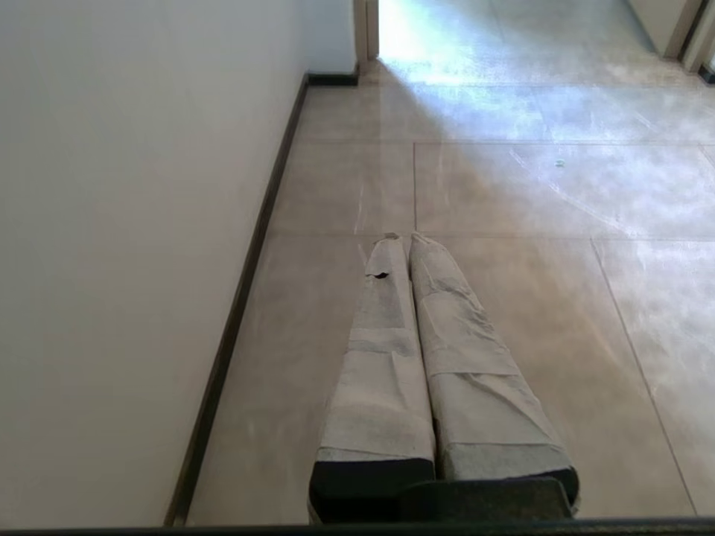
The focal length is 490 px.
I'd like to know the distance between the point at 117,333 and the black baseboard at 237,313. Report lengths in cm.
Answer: 39 centimetres
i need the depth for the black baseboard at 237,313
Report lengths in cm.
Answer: 95 centimetres
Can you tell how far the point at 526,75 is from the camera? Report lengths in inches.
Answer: 67 inches
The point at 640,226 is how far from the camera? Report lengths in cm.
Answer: 111 centimetres
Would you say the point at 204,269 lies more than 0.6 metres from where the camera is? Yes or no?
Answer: Yes
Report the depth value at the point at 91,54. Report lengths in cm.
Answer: 51 centimetres
